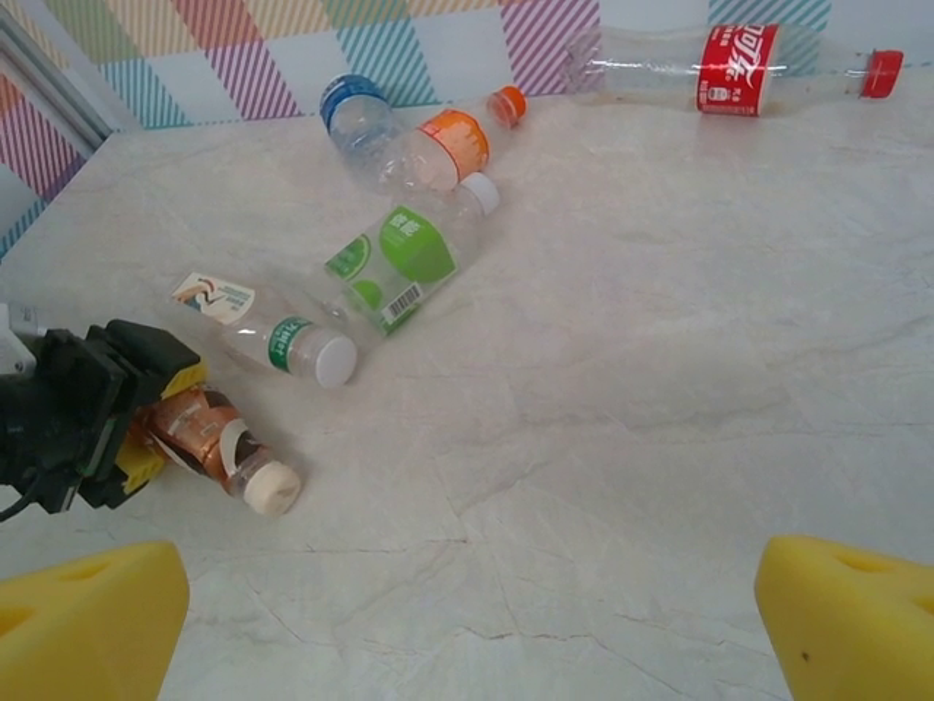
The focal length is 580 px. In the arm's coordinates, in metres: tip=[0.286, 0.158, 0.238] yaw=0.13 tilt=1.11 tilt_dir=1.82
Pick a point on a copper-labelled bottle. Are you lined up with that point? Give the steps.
Copper-labelled bottle: pixel (216, 435)
Where the gripper would land if it went straight down: below the picture
Offset right in the picture ≈ -0.208 m
Offset up in the picture ≈ 0.148 m
Picture right, in the arm's axes = (cos(yaw), sin(yaw)) = (cos(0.13), sin(0.13)) = (0.992, 0.130)
Picture up, in the arm's axes = (-sin(yaw), cos(yaw)) = (-0.130, 0.992)
Move = offset right × picture right + offset up × picture up = -0.208 × (0.992, 0.130) + 0.148 × (-0.130, 0.992) = (-0.226, 0.120) m
New position = tip + move = (0.286, 0.158) + (-0.226, 0.120) = (0.060, 0.278) m
Distance to move = √((-0.226)² + 0.120²) = 0.256 m
Lined up (within 0.02 m)? 0.256 ≥ 0.02, so no
